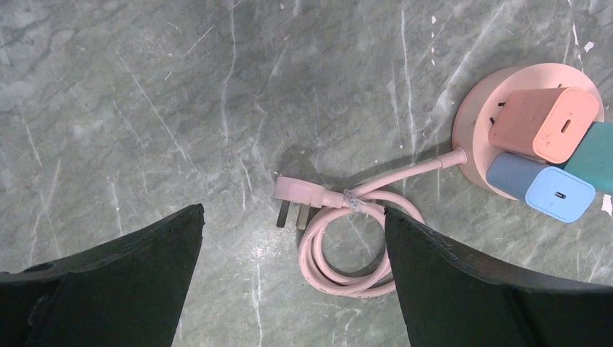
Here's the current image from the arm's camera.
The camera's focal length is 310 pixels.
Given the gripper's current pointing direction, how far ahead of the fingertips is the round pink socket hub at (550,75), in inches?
4.4 in
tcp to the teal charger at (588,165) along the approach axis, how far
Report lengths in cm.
5.0 cm
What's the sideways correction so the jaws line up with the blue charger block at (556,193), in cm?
16.0 cm to the right
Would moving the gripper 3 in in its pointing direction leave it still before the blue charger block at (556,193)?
no
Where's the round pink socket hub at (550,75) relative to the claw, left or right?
right
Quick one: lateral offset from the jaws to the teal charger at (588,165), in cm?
18.6 cm to the right
